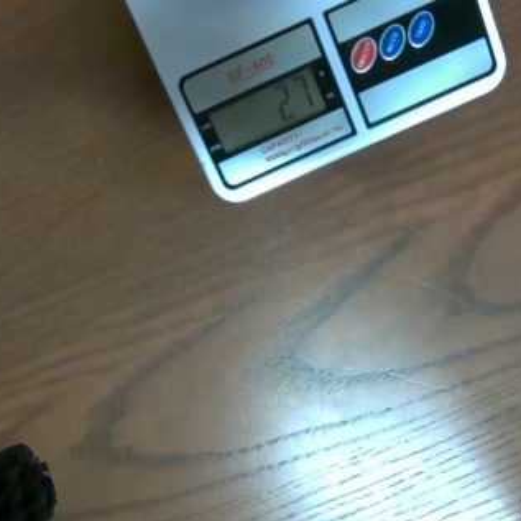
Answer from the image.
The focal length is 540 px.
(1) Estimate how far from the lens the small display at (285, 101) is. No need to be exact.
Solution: 0.25 metres.
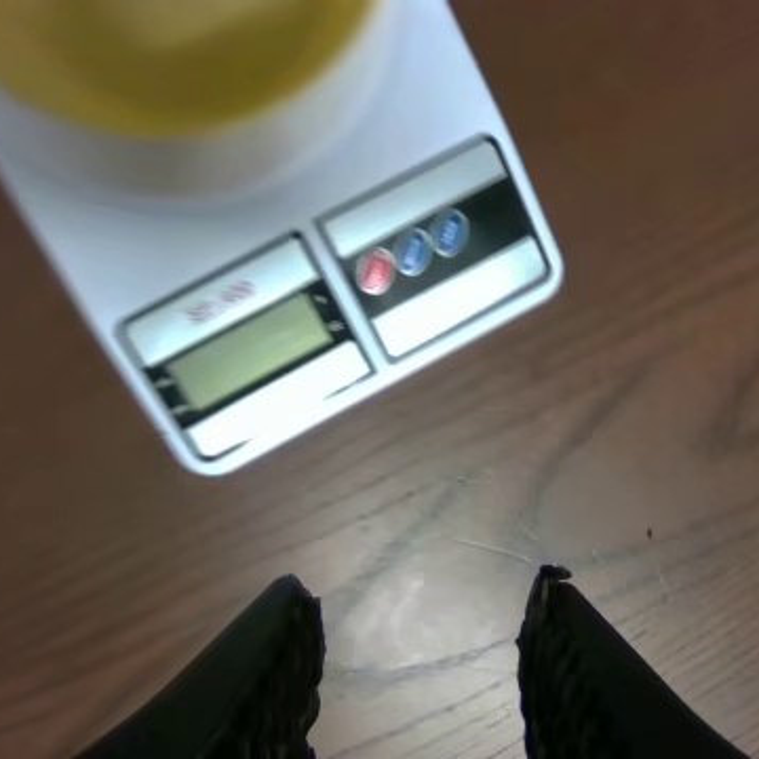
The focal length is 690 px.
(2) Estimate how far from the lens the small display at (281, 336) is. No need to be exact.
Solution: 0.23 metres.
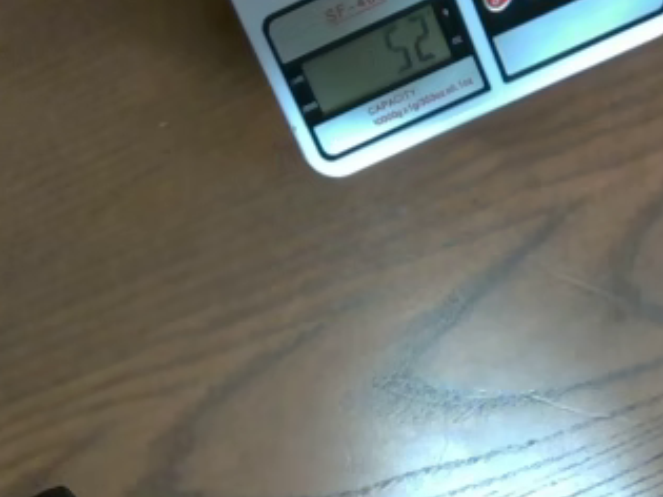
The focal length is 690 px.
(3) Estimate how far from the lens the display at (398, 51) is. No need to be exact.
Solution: 0.25 metres.
